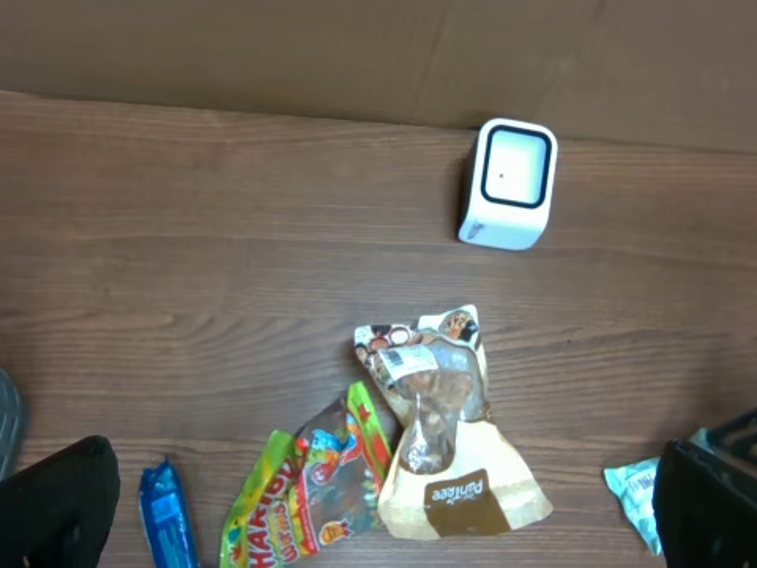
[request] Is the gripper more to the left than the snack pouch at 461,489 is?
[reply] Yes
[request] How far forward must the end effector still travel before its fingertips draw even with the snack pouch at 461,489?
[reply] 10.7 inches
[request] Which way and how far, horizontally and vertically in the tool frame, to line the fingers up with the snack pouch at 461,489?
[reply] Right 2.9 inches / down 12.1 inches
